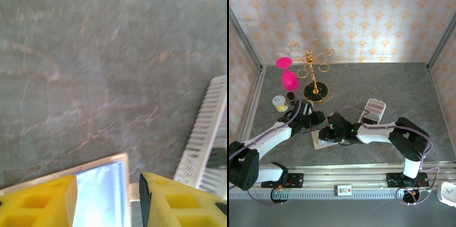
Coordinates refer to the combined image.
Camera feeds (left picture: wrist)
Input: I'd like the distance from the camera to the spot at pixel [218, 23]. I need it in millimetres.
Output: 356mm
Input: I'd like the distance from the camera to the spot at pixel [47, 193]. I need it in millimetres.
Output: 70mm
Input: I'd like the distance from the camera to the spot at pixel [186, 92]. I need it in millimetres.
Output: 295mm
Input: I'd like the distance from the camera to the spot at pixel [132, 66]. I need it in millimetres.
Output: 222mm
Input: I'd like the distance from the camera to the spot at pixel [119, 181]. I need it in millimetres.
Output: 204mm
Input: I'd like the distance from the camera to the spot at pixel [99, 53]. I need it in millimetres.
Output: 193mm
